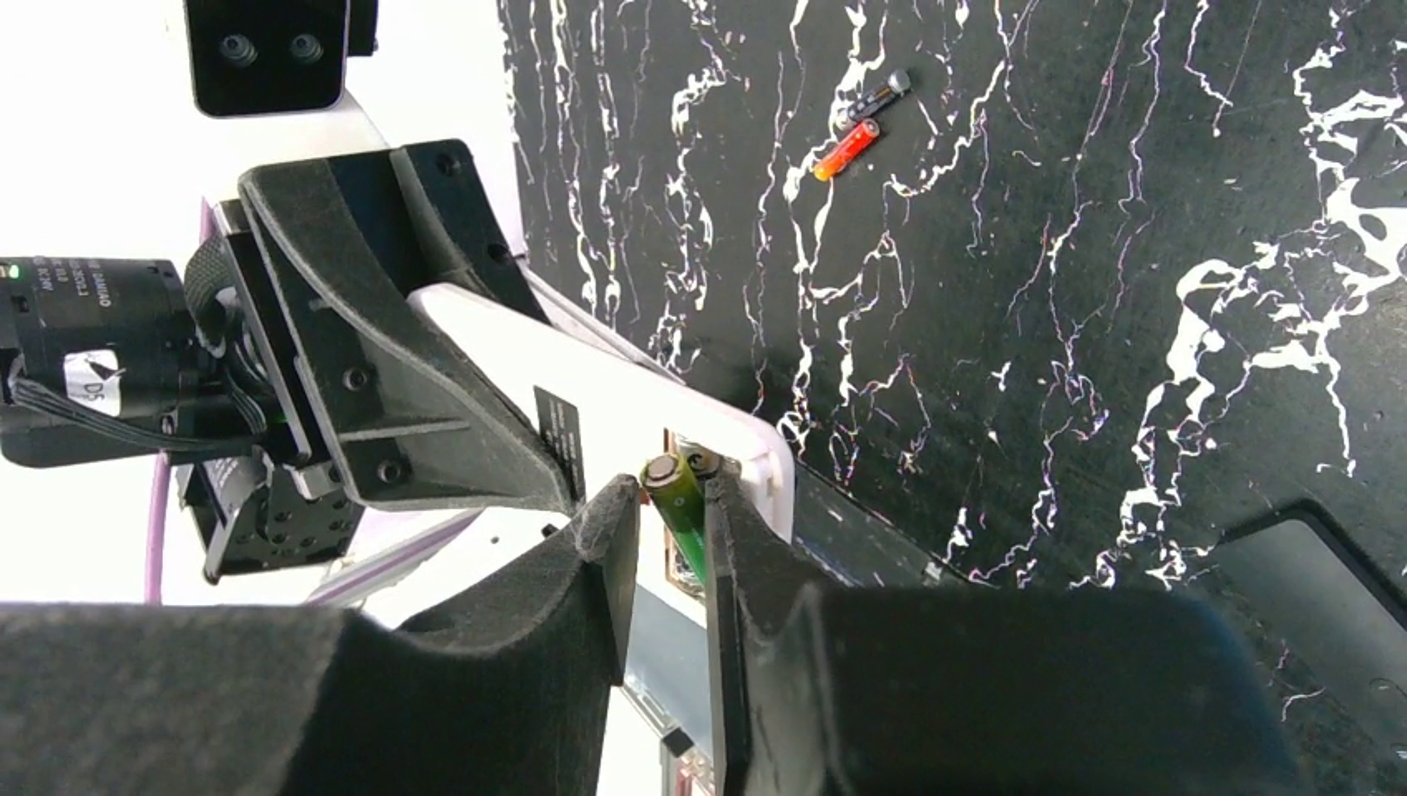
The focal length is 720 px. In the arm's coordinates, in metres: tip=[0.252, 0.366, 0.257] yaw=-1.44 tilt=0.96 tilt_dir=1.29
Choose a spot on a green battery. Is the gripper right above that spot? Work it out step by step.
Green battery: pixel (671, 488)
Spot straight below the gripper: (1167, 257)
Error right in the image ~ 0.006 m, after correcting for the viewing angle (in raw pixels, the point is left of the landing spot)
Error up in the image ~ 0.005 m, after correcting for the viewing angle (in raw pixels, the point is below the landing spot)
Image right, in the arm's axes = (cos(yaw), sin(yaw)) = (cos(-1.44), sin(-1.44)) = (0.130, -0.991)
Image up, in the arm's axes = (-sin(yaw), cos(yaw)) = (0.991, 0.130)
Move = error right * image right + error up * image up = 0.006 * (0.130, -0.991) + 0.005 * (0.991, 0.130) = (0.006, -0.005) m
Target = tip + move = (0.252, 0.366) + (0.006, -0.005) = (0.258, 0.361) m
Length of the move = sqrt(0.006**2 + (-0.005)**2) = 0.008 m
Lined up (within 0.02 m)? 0.008 < 0.02, so yes
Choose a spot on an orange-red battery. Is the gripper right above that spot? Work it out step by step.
Orange-red battery: pixel (861, 136)
Spot straight below the gripper: (1167, 257)
Error right in the image ~ -0.147 m
Error up in the image ~ 0.024 m
Image right, in the arm's axes = (cos(yaw), sin(yaw)) = (cos(-1.44), sin(-1.44)) = (0.130, -0.991)
Image up, in the arm's axes = (-sin(yaw), cos(yaw)) = (0.991, 0.130)
Move = error right * image right + error up * image up = -0.147 * (0.130, -0.991) + 0.024 * (0.991, 0.130) = (0.005, 0.149) m
Target = tip + move = (0.252, 0.366) + (0.005, 0.149) = (0.257, 0.515) m
Length of the move = sqrt(0.005**2 + 0.149**2) = 0.149 m
Lined up (within 0.02 m)? 0.149 >= 0.02, so no
